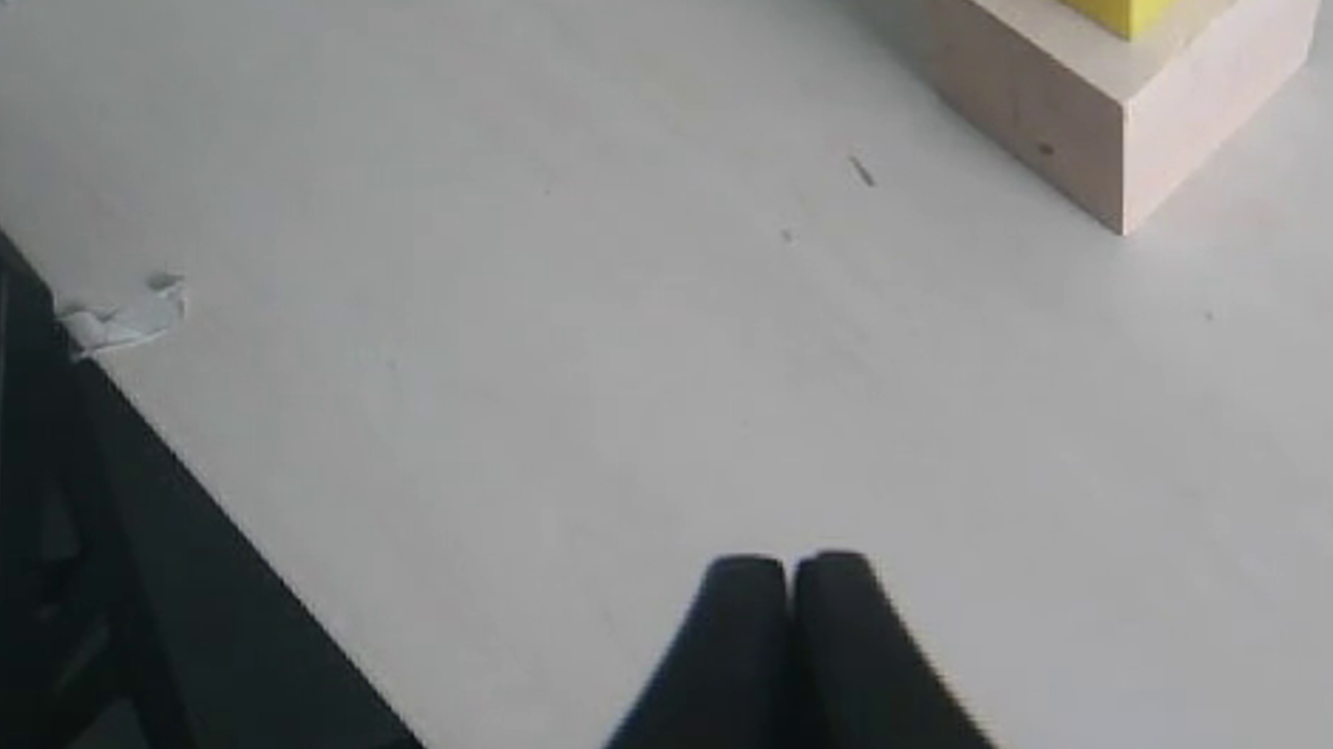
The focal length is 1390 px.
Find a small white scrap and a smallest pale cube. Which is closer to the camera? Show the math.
Small white scrap: pixel (100, 333), depth ≈ 48.8 cm
Smallest pale cube: pixel (1107, 114), depth ≈ 36.3 cm
Depths: 36.3 < 48.8
Answer: smallest pale cube
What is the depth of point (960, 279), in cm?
42.6
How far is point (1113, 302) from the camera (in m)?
0.412
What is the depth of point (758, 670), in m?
0.095
